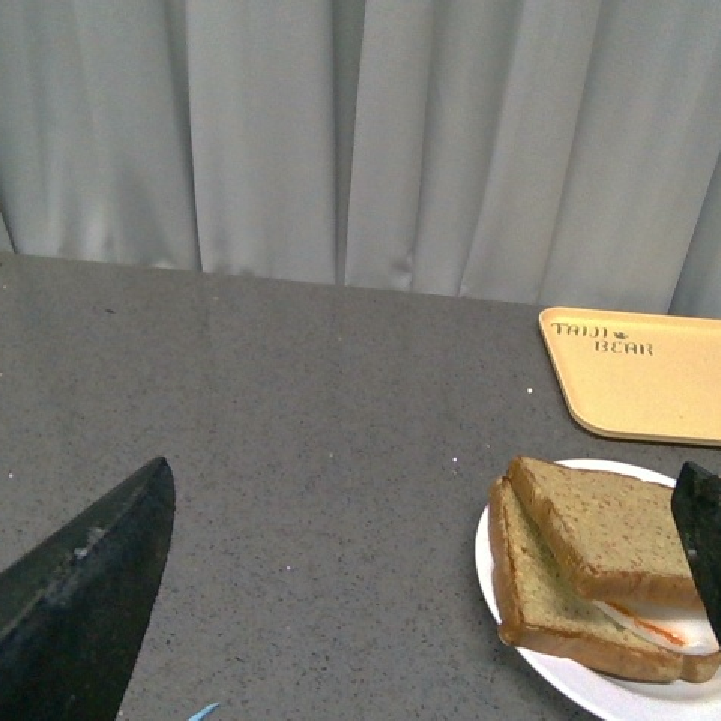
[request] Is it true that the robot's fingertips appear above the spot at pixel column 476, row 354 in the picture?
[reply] no
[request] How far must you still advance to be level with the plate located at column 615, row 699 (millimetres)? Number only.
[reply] 105
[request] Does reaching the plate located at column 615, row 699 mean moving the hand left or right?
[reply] right
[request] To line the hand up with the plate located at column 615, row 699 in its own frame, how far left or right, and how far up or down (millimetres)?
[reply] right 123, down 240
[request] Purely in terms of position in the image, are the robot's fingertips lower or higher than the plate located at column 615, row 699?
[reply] higher
